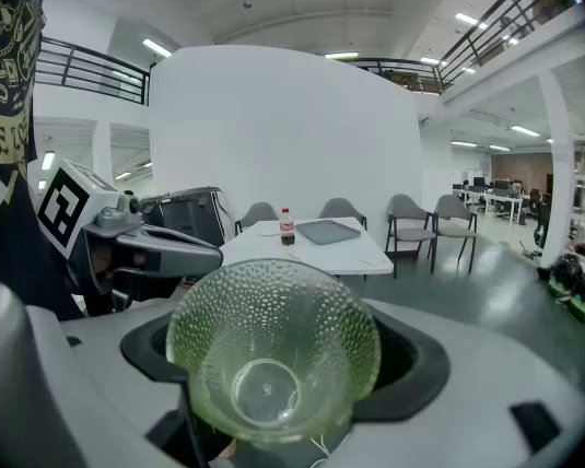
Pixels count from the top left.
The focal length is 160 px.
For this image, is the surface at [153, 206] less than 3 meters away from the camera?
Yes.
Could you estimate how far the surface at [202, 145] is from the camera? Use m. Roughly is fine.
1.91 meters.
